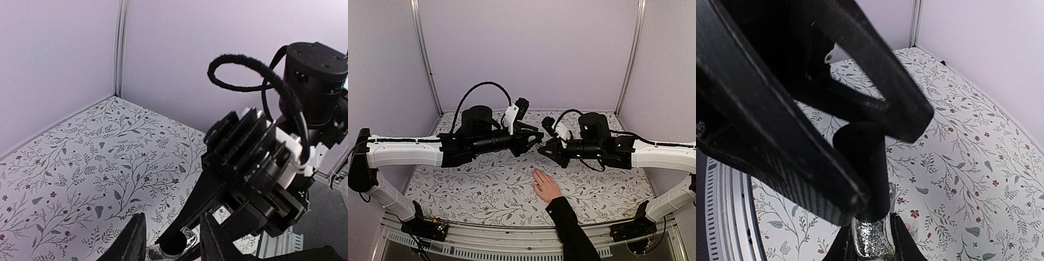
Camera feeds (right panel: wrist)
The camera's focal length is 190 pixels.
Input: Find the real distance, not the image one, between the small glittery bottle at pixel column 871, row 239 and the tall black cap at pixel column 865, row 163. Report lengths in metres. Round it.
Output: 0.04
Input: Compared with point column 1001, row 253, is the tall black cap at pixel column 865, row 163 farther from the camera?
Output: No
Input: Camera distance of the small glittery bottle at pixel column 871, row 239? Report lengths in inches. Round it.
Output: 3
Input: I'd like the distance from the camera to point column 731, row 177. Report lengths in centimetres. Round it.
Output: 33
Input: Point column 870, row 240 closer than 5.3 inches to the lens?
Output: Yes
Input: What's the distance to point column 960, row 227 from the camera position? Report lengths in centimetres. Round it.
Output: 28
